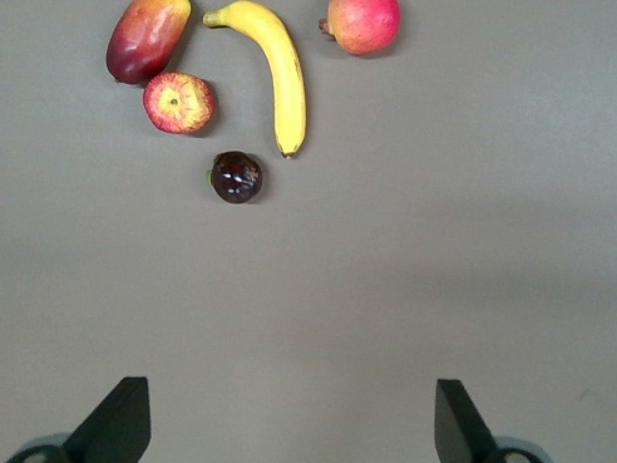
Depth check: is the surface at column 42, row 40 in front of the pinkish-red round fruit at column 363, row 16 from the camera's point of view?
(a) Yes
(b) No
(b)
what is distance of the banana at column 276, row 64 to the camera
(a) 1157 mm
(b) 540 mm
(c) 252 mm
(b)
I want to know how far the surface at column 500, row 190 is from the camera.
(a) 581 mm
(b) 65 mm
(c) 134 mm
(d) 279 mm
(a)
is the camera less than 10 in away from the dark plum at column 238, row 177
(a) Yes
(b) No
(b)
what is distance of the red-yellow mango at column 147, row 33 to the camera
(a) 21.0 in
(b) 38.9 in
(a)
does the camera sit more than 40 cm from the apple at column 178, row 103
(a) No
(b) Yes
(b)
